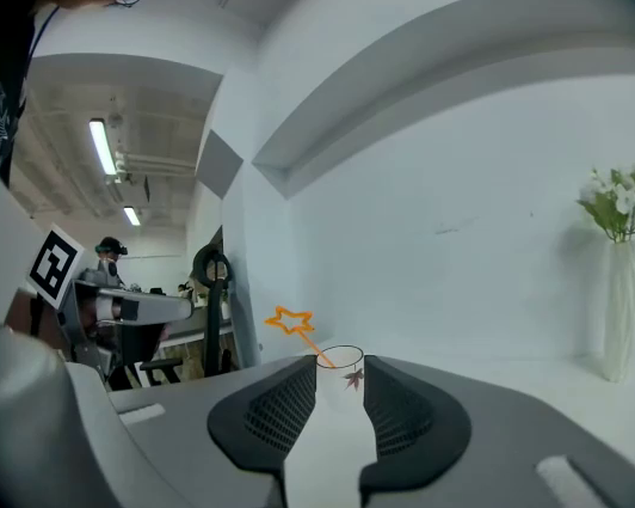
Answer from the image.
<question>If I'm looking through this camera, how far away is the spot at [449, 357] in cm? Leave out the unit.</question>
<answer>29.9</answer>
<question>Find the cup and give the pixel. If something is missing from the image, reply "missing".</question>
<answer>[341, 366]</answer>
